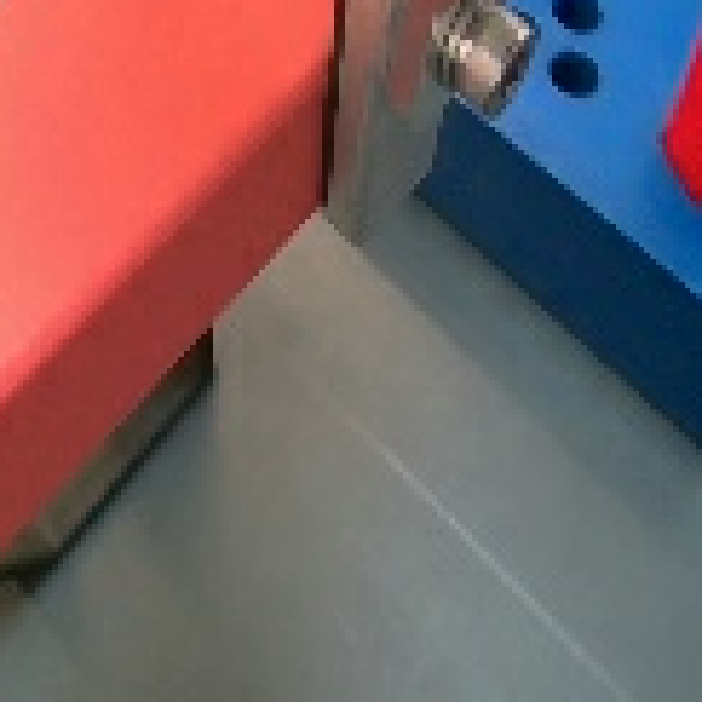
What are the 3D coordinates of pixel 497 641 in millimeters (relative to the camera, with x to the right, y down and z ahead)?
(45, 69, 302)

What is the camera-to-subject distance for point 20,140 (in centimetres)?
11.1

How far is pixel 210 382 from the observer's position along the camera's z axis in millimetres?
332

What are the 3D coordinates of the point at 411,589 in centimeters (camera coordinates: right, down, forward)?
(1.9, 5.8, 30.6)

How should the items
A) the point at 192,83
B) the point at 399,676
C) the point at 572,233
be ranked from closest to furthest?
the point at 192,83 < the point at 399,676 < the point at 572,233

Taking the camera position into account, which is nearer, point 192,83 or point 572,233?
point 192,83

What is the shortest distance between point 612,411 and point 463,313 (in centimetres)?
5.9

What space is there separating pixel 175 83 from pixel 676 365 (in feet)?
0.809

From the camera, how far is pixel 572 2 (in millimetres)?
362

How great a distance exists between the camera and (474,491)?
0.322 metres

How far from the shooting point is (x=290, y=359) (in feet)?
1.112

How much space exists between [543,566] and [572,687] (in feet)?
0.098

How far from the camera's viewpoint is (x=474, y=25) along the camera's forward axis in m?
0.121

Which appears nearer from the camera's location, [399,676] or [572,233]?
[399,676]

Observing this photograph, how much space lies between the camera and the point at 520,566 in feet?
1.025

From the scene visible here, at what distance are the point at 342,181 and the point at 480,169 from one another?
21.3cm

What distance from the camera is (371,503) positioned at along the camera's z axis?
1.042 feet

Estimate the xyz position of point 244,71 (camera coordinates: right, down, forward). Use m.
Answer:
(-0.015, -0.029, 0.122)

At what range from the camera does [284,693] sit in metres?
0.289

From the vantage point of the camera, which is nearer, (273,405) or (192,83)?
(192,83)

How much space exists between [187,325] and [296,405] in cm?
20.7

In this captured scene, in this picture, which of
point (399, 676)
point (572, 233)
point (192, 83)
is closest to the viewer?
point (192, 83)

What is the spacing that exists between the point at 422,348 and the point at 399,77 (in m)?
0.224
